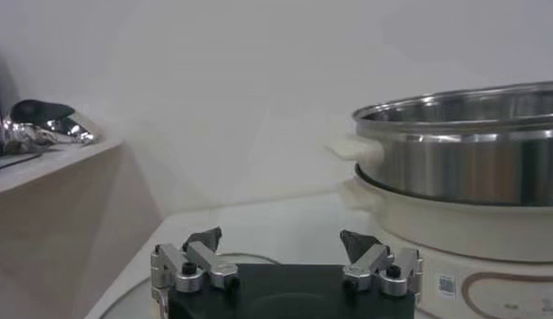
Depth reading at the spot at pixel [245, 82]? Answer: About 68.2 centimetres.
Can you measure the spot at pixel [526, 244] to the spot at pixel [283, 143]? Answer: About 50.5 centimetres.
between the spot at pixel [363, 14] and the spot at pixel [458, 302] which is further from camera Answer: The spot at pixel [363, 14].
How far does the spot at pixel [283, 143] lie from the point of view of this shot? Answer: About 71.5 centimetres.
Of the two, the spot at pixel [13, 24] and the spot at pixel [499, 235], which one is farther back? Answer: The spot at pixel [13, 24].
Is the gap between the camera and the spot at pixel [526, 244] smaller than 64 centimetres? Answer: Yes.
